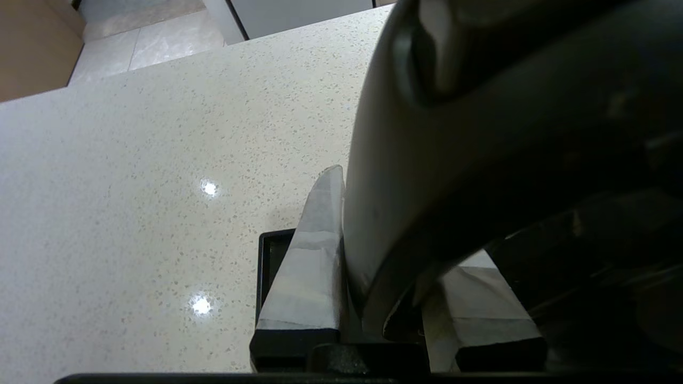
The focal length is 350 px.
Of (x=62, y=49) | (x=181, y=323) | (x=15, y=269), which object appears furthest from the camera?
(x=62, y=49)

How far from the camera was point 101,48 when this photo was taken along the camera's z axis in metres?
2.388

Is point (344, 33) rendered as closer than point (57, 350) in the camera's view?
No

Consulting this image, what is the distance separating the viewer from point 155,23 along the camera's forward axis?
7.781 ft

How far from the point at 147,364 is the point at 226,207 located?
154mm

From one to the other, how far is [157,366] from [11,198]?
329mm

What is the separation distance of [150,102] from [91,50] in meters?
2.606

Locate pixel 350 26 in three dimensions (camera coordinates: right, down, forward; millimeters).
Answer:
(9, -235, 471)

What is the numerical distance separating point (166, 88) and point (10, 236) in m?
0.256

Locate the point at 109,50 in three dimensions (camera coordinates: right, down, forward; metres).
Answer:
(-1.616, -1.015, 2.353)

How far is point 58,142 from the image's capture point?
46.9 centimetres

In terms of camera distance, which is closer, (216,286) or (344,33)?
(216,286)

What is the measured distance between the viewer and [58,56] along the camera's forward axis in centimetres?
219.1

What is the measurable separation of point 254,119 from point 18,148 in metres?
0.356

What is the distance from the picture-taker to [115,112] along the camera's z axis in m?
0.475

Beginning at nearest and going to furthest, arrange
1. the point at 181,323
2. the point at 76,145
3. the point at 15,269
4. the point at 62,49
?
the point at 181,323
the point at 15,269
the point at 76,145
the point at 62,49

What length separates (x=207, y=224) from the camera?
0.352 m

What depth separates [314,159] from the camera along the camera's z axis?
36.7 centimetres

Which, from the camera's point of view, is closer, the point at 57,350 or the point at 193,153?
the point at 57,350

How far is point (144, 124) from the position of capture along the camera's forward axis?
1.479 ft

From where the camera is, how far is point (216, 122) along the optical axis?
0.426 meters

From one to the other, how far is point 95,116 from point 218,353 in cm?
39.7

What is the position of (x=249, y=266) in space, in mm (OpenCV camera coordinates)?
(-87, 63, 319)
